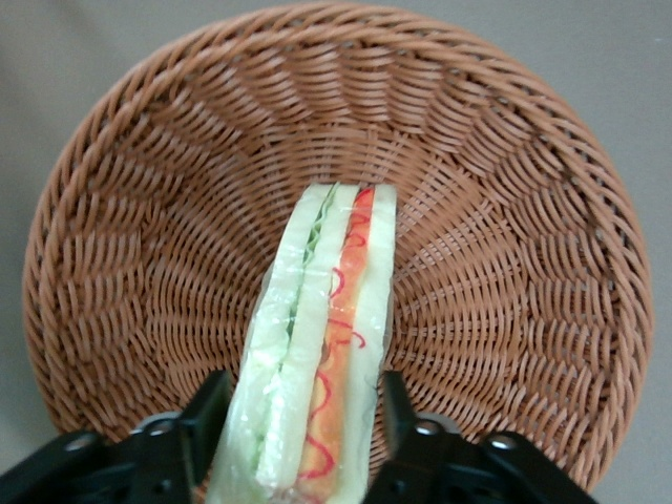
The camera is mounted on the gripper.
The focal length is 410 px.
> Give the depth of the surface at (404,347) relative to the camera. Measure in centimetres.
22.9 centimetres
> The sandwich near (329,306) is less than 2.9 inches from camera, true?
No
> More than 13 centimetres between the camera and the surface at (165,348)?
Yes
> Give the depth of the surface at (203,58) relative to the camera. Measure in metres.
0.169 metres
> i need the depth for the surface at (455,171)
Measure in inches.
8.3 inches
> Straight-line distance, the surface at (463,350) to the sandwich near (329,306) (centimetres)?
10.6 centimetres
